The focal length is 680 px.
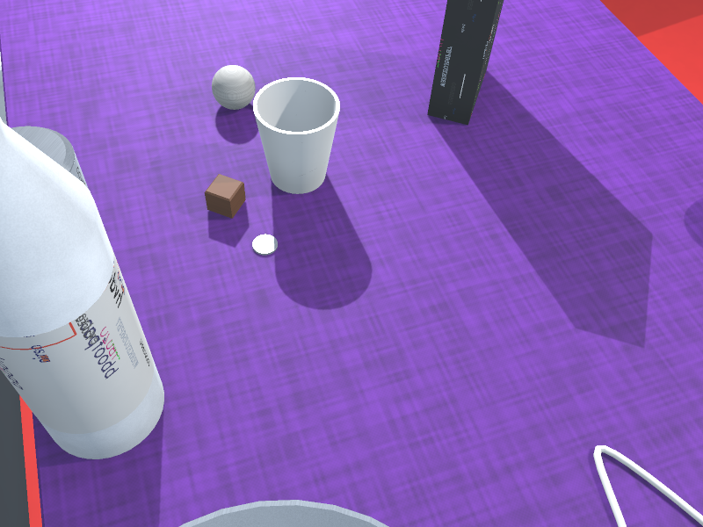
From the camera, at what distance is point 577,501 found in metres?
0.433

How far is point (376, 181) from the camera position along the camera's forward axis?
0.595 metres

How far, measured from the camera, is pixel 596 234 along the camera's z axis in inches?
22.43

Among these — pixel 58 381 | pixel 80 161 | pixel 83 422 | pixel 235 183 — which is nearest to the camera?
pixel 58 381

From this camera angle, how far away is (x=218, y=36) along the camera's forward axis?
27.94 inches

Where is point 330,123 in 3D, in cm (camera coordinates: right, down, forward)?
(-1.6, -10.7, 52.4)

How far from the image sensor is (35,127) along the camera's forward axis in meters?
0.440

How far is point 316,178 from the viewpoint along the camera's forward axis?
0.573 metres

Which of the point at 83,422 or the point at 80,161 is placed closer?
the point at 83,422

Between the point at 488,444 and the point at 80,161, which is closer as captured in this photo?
the point at 488,444

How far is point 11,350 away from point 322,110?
323 mm

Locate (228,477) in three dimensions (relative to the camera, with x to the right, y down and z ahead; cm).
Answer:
(-7.7, 13.5, 43.2)

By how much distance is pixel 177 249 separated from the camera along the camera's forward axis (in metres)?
0.539

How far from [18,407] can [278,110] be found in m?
1.153

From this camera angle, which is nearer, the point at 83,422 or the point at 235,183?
the point at 83,422

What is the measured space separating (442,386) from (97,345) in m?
0.236

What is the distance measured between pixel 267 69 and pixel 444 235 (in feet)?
0.859

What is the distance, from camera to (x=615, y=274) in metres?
0.545

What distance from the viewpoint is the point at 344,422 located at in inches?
18.04

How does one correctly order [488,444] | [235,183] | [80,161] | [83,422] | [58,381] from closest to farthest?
[58,381] → [83,422] → [488,444] → [235,183] → [80,161]

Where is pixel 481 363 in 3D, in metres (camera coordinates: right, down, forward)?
(0.093, 0.072, 0.491)

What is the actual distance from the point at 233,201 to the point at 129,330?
197mm

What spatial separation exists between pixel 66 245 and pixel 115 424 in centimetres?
15.4
